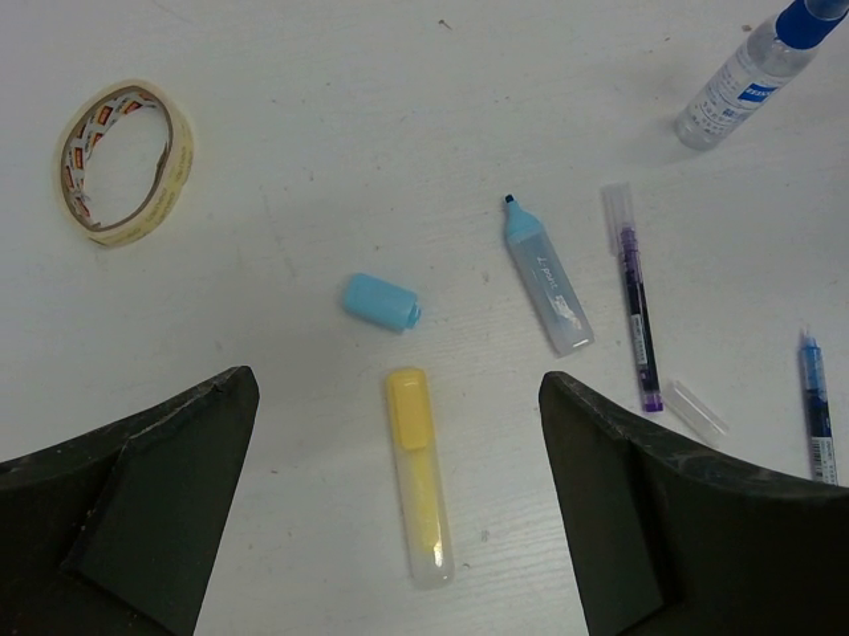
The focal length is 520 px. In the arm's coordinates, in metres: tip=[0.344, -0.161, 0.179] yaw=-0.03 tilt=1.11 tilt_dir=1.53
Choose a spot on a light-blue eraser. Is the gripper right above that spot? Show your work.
Light-blue eraser: at (381, 301)
Spot straight below the gripper: (397, 409)
Gap right in the image ≈ -0.010 m
Gap up in the image ≈ 0.061 m
Image right, in the arm's axes = (cos(yaw), sin(yaw)) = (cos(-0.03), sin(-0.03)) = (1.000, -0.030)
Image up, in the arm's axes = (-sin(yaw), cos(yaw)) = (0.030, 1.000)
Move = gap right × image right + gap up × image up = -0.010 × (1.000, -0.030) + 0.061 × (0.030, 1.000) = (-0.008, 0.061) m
New position = tip + move = (0.344, -0.161) + (-0.008, 0.061) = (0.336, -0.100) m
Distance to move = √((-0.008)² + 0.061²) = 0.062 m
Lined up (within 0.02 m)? 0.062 ≥ 0.02, so no
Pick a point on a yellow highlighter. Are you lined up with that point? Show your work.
Yellow highlighter: at (419, 477)
Spot straight below the gripper: (397, 409)
Gap right in the image ≈ 0.013 m
Gap up in the image ≈ -0.038 m
Image right, in the arm's axes = (cos(yaw), sin(yaw)) = (cos(-0.03), sin(-0.03)) = (1.000, -0.030)
Image up, in the arm's axes = (-sin(yaw), cos(yaw)) = (0.030, 1.000)
Move = gap right × image right + gap up × image up = 0.013 × (1.000, -0.030) + (-0.038) × (0.030, 1.000) = (0.012, -0.038) m
New position = tip + move = (0.344, -0.161) + (0.012, -0.038) = (0.356, -0.199) m
Distance to move = √(0.012² + (-0.038)²) = 0.040 m
Lined up (within 0.02 m)? 0.040 ≥ 0.02, so no
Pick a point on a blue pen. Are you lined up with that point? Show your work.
Blue pen: at (816, 411)
Spot straight below the gripper: (397, 409)
Gap right in the image ≈ 0.245 m
Gap up in the image ≈ 0.000 m
Image right, in the arm's axes = (cos(yaw), sin(yaw)) = (cos(-0.03), sin(-0.03)) = (1.000, -0.030)
Image up, in the arm's axes = (-sin(yaw), cos(yaw)) = (0.030, 1.000)
Move = gap right × image right + gap up × image up = 0.245 × (1.000, -0.030) + 0.000 × (0.030, 1.000) = (0.245, -0.007) m
New position = tip + move = (0.344, -0.161) + (0.245, -0.007) = (0.589, -0.168) m
Distance to move = √(0.245² + (-0.007)²) = 0.245 m
Lined up (within 0.02 m)? 0.245 ≥ 0.02, so no
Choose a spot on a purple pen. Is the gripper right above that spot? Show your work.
Purple pen: at (637, 318)
Spot straight below the gripper: (397, 409)
Gap right in the image ≈ 0.142 m
Gap up in the image ≈ 0.054 m
Image right, in the arm's axes = (cos(yaw), sin(yaw)) = (cos(-0.03), sin(-0.03)) = (1.000, -0.030)
Image up, in the arm's axes = (-sin(yaw), cos(yaw)) = (0.030, 1.000)
Move = gap right × image right + gap up × image up = 0.142 × (1.000, -0.030) + 0.054 × (0.030, 1.000) = (0.144, 0.050) m
New position = tip + move = (0.344, -0.161) + (0.144, 0.050) = (0.488, -0.111) m
Distance to move = √(0.144² + 0.050²) = 0.152 m
Lined up (within 0.02 m)? 0.152 ≥ 0.02, so no
